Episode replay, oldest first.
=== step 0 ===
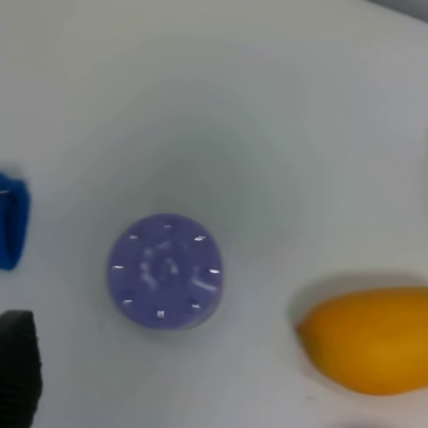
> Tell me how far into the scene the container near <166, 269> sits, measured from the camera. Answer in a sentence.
I'd estimate 34.3 cm.
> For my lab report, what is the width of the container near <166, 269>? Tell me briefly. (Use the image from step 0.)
7.4 cm wide.
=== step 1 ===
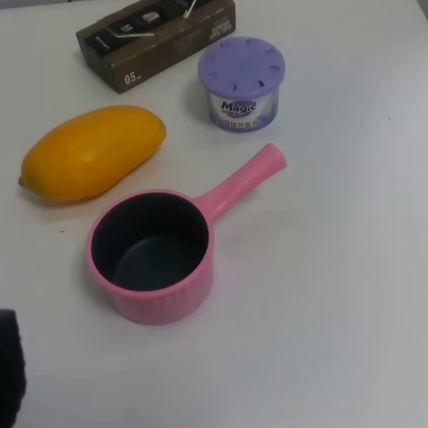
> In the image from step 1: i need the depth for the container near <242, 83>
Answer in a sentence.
The container near <242, 83> sits about 45.5 cm away.
